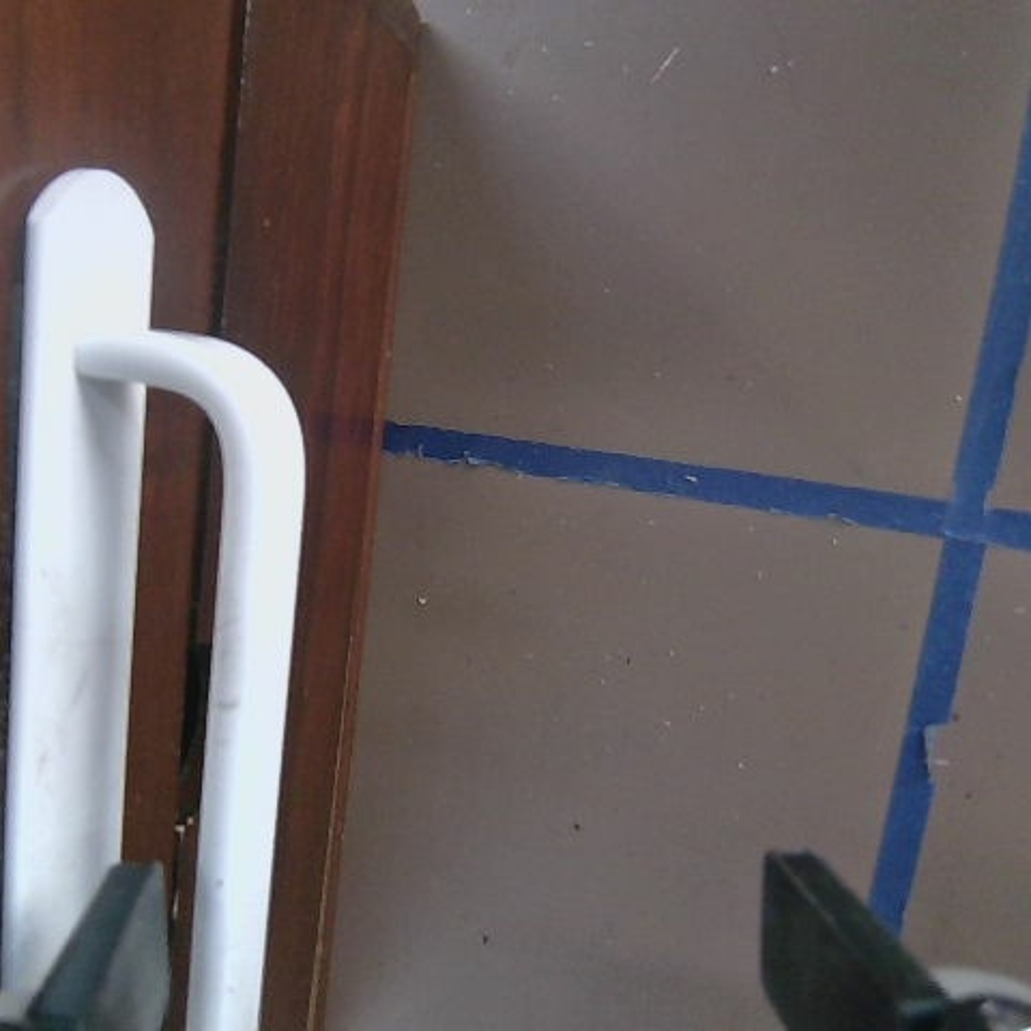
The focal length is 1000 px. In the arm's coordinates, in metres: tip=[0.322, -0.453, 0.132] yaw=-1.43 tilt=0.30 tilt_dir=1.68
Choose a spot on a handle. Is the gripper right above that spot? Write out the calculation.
Handle: at (93, 355)
Spot straight below the gripper: (569, 669)
Error right in the picture: about -0.043 m
Error up in the picture: about 0.084 m
Picture right, in the arm's axes = (cos(yaw), sin(yaw)) = (cos(-1.43), sin(-1.43)) = (0.140, -0.990)
Picture up, in the arm's axes = (-sin(yaw), cos(yaw)) = (0.990, 0.140)
Move = error right * picture right + error up * picture up = -0.043 * (0.140, -0.990) + 0.084 * (0.990, 0.140) = (0.077, 0.054) m
Target = tip + move = (0.322, -0.453) + (0.077, 0.054) = (0.399, -0.399) m
Distance to move = sqrt(0.077^2 + 0.054^2) = 0.094 m
Lined up (within 0.02 m)? 0.094 >= 0.02, so no
